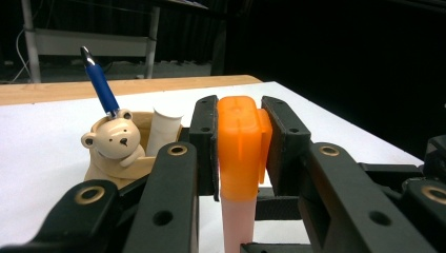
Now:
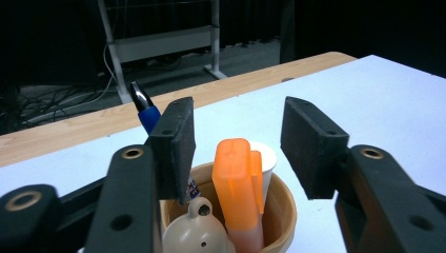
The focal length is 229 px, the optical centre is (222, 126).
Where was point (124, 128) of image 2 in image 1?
[50, 100]
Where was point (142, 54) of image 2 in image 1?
[67, 50]
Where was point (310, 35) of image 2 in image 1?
[237, 63]
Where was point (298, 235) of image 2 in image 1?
hidden
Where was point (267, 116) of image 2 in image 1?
[186, 109]
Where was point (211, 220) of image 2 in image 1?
[131, 123]
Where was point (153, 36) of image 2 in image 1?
[83, 34]
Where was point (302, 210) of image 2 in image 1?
hidden
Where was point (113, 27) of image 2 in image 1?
[33, 14]
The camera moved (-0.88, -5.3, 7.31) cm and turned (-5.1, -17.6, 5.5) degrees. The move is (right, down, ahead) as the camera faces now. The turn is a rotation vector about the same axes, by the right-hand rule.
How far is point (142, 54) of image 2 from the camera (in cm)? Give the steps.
Same point in image 1: (67, 50)
Lens distortion: small
Corrected for the turn = (67, 50) rotated by (5.1, 17.6, -5.5) degrees = (145, 50)
Disparity in y = 50 − 54 = -4 px, too small to triangulate
Depth by eye ≈ 161.3 cm
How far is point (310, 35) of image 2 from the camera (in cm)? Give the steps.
Same point in image 1: (237, 63)
Lens distortion: small
Corrected for the turn = (237, 63) rotated by (5.1, 17.6, -5.5) degrees = (305, 30)
Disparity in x = 305 − 310 = -5 px, too small to triangulate
Depth by eye ≈ 129.1 cm
